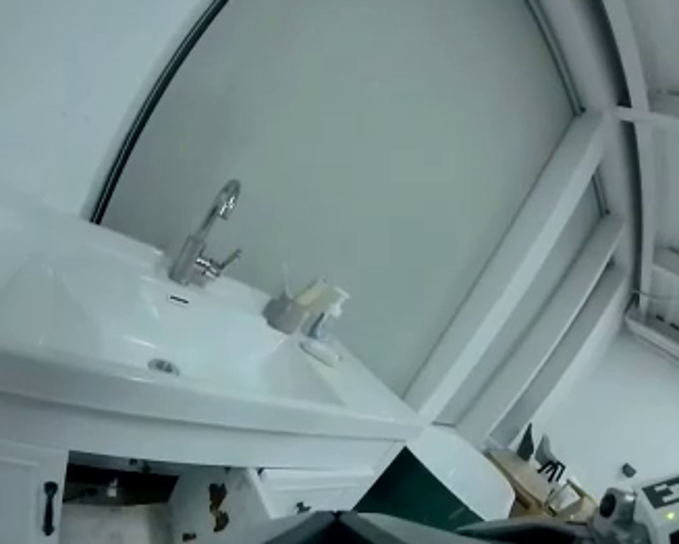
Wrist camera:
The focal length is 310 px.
[INFO] the spot at pixel (507, 368) rearward offset from the spot at pixel (194, 478): 1.57 metres
[INFO] camera depth of the sink at (77, 302): 0.48 metres
[INFO] larger camera distance the spot at pixel (599, 192) or the spot at pixel (295, 461): the spot at pixel (599, 192)
[INFO] point-to-point distance the sink at (77, 302)–the spot at pixel (599, 192): 2.90 metres
[INFO] distant one of the spot at pixel (268, 480), the spot at pixel (588, 285): the spot at pixel (588, 285)
